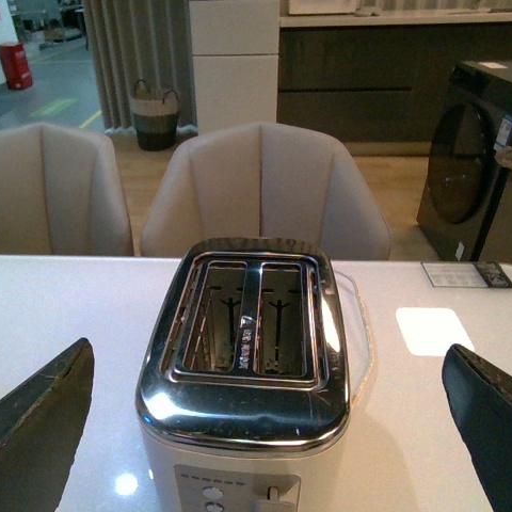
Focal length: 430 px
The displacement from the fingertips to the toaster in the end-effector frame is 0.1 cm to the left, 15.7 cm down and 12.2 cm forward.
